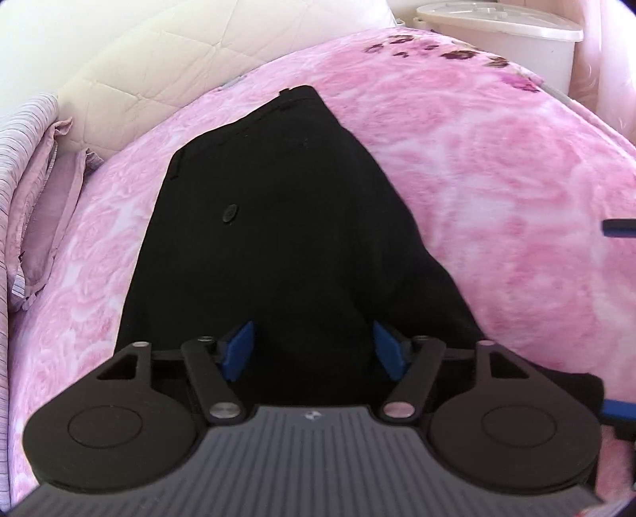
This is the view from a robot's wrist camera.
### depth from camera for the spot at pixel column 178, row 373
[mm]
Its depth is about 86mm.

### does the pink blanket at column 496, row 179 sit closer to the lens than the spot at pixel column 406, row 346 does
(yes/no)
no

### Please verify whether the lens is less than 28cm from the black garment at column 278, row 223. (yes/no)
yes

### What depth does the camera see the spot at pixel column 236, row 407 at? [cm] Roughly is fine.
Close to 7cm.

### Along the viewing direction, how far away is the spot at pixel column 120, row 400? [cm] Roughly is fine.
It's 6cm away.

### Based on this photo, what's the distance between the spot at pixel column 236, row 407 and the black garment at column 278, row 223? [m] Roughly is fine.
My estimate is 0.15m.

